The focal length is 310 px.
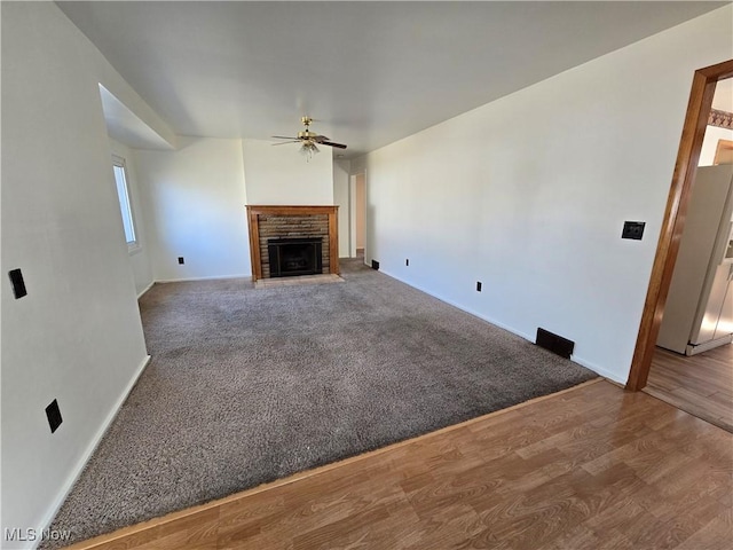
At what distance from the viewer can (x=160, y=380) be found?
7.64ft

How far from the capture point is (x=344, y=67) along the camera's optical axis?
2.38 metres

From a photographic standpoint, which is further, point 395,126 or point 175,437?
point 395,126

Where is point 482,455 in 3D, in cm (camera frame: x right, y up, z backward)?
(62, -96, -165)

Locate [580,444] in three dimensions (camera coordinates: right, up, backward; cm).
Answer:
(119, -94, -173)

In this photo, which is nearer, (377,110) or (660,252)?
(660,252)

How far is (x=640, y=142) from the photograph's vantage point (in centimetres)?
208

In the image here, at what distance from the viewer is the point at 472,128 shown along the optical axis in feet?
11.6

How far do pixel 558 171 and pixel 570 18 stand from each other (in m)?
1.12

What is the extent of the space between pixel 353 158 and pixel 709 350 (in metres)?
6.38

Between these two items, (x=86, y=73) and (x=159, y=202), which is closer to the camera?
(x=86, y=73)

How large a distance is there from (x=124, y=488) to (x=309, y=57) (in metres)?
2.77

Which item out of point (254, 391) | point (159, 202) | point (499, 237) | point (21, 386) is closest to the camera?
point (21, 386)

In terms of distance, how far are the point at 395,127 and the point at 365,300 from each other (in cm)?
241

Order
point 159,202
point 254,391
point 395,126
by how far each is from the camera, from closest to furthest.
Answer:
point 254,391 → point 395,126 → point 159,202

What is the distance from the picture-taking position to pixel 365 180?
256 inches

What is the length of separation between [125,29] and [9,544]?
2535 mm

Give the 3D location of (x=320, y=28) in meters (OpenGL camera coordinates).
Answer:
(-0.28, 1.48, -1.87)

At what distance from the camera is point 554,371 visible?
247 cm

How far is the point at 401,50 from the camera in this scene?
83.8 inches

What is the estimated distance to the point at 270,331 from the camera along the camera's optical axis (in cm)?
323

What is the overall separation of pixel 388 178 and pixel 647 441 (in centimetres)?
477

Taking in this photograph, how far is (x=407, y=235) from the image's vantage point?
506 centimetres
